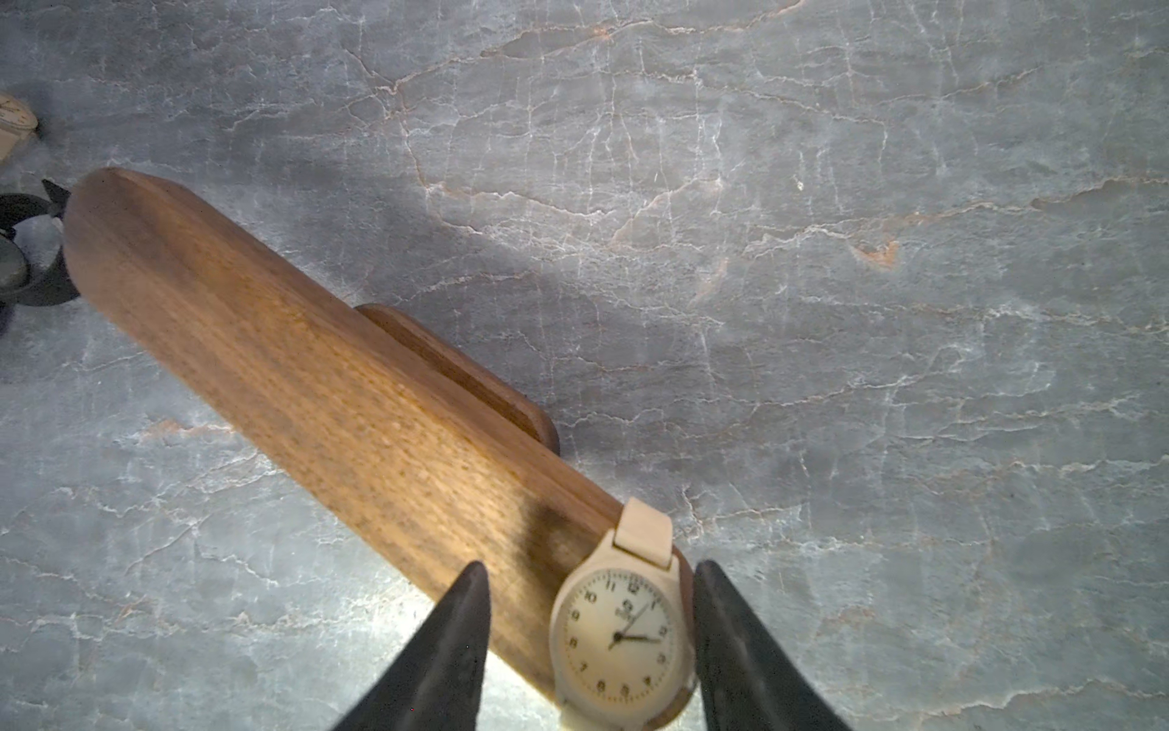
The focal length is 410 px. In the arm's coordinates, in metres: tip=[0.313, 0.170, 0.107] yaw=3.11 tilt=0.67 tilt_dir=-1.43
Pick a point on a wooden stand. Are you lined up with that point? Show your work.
Wooden stand: at (302, 379)
Going straight down, the gripper lands at: (589, 589)
Gap right in the image ≈ -0.087 m
Gap up in the image ≈ 0.047 m
Image right, in the arm's axes = (cos(yaw), sin(yaw)) = (cos(3.11), sin(3.11)) = (-1.000, 0.032)
Image up, in the arm's axes = (-sin(yaw), cos(yaw)) = (-0.032, -1.000)
Move = gap right × image right + gap up × image up = -0.087 × (-1.000, 0.032) + 0.047 × (-0.032, -1.000) = (0.085, -0.050) m
Goal = tip + move = (0.313, 0.170) + (0.085, -0.050) = (0.398, 0.120) m
Length of the move = √(0.085² + (-0.050)²) = 0.099 m
Lined up (within 0.02 m)? 0.099 ≥ 0.02, so no
